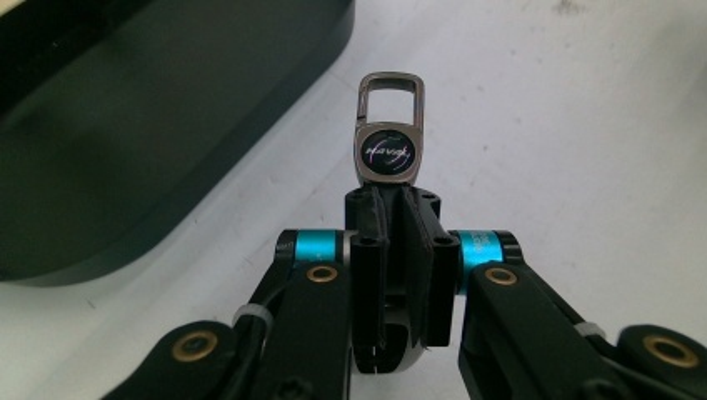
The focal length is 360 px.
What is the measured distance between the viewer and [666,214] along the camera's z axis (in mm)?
218

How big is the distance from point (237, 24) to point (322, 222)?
0.511 feet

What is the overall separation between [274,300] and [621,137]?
25.8 centimetres

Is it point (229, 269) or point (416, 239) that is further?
point (229, 269)

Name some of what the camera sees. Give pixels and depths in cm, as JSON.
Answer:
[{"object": "tray wall", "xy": [167, 167], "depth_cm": 21.2}]

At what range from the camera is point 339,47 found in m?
0.239

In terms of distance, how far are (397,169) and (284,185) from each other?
0.100 meters

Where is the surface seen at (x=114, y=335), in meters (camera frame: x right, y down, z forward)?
(-0.121, 0.069, 0.182)

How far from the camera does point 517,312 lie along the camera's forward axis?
6.0cm

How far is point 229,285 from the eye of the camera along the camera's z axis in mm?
193

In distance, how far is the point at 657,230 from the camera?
0.214 metres

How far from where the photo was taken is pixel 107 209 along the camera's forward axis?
0.202 m

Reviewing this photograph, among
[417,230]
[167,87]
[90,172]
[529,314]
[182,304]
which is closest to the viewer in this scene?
[529,314]

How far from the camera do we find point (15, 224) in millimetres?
196

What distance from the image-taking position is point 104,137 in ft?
0.712

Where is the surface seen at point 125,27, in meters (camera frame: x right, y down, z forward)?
(-0.156, -0.118, 0.245)

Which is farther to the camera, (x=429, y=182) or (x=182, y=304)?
(x=429, y=182)

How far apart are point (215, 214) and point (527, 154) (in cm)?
19.3
